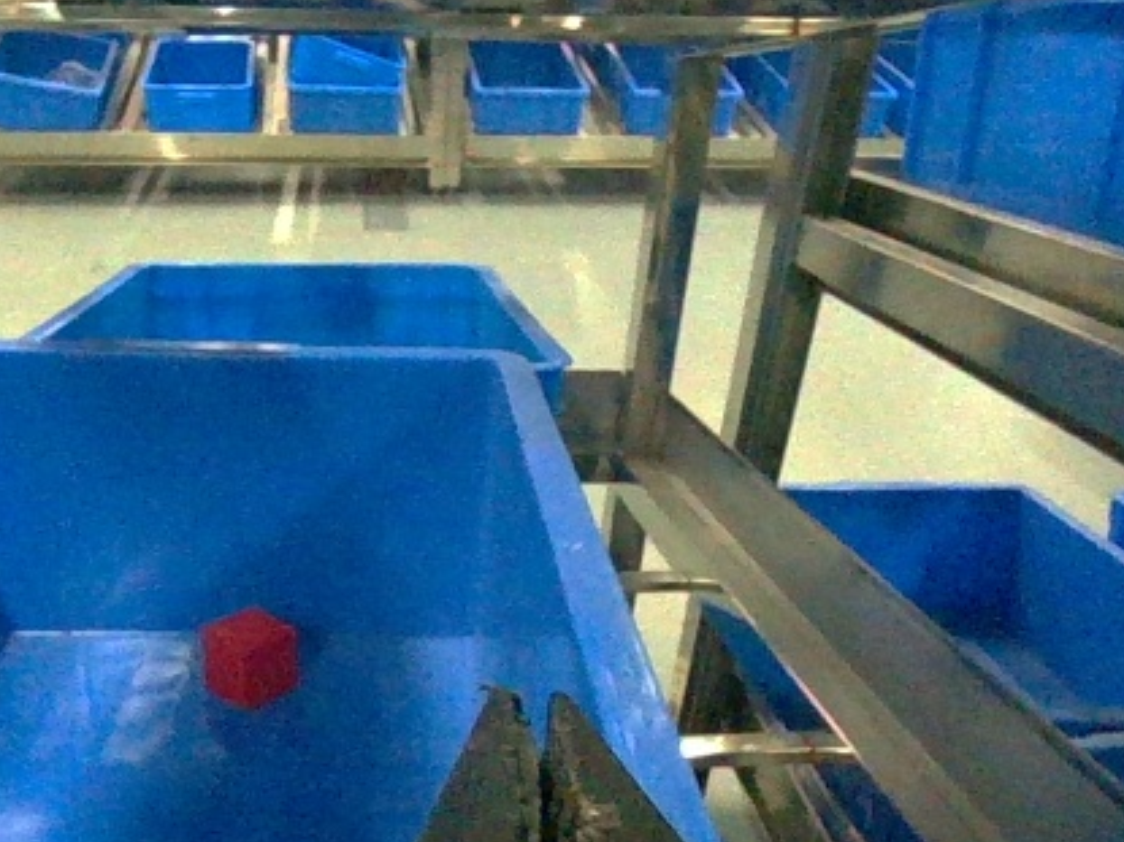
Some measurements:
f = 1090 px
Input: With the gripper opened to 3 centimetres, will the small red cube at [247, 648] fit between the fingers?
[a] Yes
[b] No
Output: b
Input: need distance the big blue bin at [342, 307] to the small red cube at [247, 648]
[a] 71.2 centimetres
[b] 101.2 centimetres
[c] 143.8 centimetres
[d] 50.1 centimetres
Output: d
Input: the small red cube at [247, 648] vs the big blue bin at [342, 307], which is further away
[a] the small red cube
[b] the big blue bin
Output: b
